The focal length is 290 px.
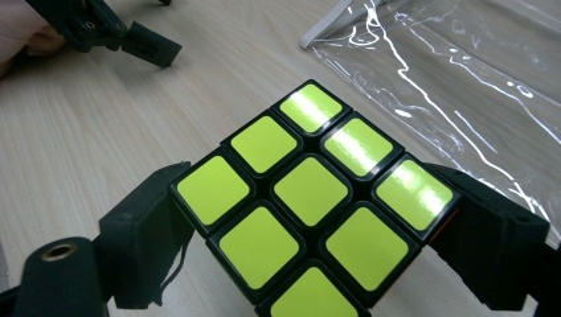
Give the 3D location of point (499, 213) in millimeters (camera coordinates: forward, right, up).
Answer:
(66, 50, -13)

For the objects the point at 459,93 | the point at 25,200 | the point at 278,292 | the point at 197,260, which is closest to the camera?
the point at 278,292

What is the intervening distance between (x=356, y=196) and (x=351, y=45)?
0.214m

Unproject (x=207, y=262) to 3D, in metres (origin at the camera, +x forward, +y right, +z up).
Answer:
(0.163, -0.041, -0.059)

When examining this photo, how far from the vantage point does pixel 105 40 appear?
0.198 meters

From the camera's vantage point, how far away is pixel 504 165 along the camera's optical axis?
7.41 inches

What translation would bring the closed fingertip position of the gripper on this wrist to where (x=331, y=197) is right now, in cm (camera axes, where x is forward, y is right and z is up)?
(-4.1, 0.4, -0.3)

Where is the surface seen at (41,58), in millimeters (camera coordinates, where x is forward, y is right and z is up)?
(259, -216, 90)

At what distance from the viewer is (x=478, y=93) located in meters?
0.221

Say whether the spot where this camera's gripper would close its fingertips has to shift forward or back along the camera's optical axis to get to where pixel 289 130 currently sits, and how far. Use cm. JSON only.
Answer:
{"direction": "back", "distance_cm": 3.3}

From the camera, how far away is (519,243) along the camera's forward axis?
0.063 meters

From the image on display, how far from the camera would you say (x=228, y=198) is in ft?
0.235

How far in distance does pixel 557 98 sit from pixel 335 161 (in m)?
0.245

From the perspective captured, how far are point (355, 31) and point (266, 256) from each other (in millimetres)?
253

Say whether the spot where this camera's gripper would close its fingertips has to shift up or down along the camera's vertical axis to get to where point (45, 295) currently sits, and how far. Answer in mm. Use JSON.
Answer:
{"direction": "down", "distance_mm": 16}

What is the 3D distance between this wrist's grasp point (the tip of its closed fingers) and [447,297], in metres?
0.110

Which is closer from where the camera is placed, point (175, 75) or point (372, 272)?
point (372, 272)

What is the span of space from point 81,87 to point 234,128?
0.141 m

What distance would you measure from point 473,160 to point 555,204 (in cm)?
5.0

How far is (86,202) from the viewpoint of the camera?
0.184 m

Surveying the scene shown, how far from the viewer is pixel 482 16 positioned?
270 millimetres

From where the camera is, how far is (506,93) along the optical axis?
220mm

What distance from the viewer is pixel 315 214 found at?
0.227ft

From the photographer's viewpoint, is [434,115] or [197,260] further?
[434,115]

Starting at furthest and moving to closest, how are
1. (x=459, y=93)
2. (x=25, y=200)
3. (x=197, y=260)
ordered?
(x=459, y=93) → (x=25, y=200) → (x=197, y=260)

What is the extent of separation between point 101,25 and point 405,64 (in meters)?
0.233

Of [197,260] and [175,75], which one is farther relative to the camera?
[175,75]
